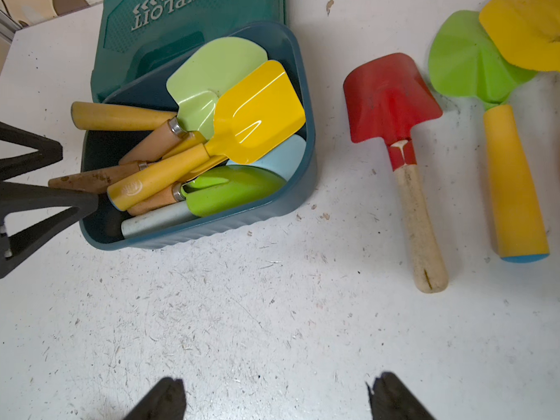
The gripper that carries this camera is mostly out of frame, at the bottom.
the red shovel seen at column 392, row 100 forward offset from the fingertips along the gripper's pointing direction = 19 cm
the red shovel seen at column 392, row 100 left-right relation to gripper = right
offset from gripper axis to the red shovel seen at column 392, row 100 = right by 10 cm / up by 8 cm
